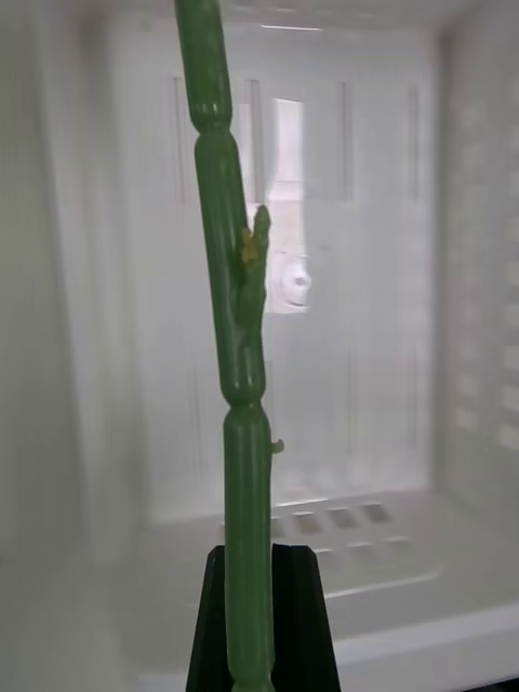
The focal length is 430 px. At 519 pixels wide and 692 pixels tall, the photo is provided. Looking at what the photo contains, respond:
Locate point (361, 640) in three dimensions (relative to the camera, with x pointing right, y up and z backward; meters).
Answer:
(0.053, -0.144, -0.207)

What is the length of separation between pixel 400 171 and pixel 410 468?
206 mm

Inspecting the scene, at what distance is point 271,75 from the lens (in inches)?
10.15

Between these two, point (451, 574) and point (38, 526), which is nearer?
point (451, 574)

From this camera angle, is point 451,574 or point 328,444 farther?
point 328,444

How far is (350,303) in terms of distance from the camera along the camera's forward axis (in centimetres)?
28.3

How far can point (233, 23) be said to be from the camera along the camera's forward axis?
0.25 meters

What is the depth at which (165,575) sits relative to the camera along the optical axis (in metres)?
0.25

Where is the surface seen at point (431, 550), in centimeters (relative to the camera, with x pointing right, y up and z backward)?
(11.2, -12.9, -26.6)

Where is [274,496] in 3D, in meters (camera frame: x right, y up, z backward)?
(0.014, -0.104, -0.295)

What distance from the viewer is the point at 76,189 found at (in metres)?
0.25

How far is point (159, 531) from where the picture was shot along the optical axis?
0.28 metres

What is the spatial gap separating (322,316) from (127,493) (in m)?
0.17

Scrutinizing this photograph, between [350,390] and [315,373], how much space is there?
28 mm

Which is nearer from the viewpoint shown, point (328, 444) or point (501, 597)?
point (501, 597)

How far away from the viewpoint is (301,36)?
25.5 centimetres

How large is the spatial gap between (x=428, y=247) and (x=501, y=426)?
12.8 cm

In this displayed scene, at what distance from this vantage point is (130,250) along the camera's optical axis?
0.26 meters

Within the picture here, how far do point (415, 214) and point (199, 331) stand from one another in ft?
0.53

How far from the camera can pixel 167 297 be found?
267 mm

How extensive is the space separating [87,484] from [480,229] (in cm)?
30.5
